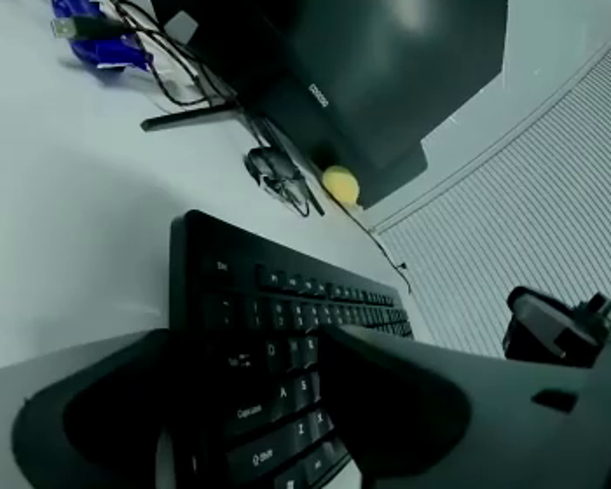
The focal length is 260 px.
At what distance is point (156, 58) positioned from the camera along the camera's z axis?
0.15m

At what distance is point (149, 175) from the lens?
14.6 centimetres

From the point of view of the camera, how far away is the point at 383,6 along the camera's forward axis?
0.694 feet

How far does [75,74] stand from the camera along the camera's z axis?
0.369 ft

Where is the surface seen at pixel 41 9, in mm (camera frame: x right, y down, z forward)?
(-206, -185, 90)

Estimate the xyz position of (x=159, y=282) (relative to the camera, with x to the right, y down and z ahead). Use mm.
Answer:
(-74, 22, 124)

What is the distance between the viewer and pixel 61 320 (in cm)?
7.2

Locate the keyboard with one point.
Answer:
(267, 348)

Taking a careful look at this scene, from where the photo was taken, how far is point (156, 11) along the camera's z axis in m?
0.22

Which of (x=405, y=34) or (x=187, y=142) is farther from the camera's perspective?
(x=405, y=34)

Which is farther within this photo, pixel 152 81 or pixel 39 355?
pixel 152 81

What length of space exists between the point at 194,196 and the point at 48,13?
210 mm

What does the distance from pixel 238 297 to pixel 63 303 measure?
7.1 cm

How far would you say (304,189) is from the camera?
0.34 m

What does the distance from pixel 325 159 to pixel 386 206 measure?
0.46 m

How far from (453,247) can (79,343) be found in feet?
3.37

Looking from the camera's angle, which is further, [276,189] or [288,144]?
[288,144]

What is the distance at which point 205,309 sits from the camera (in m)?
0.10
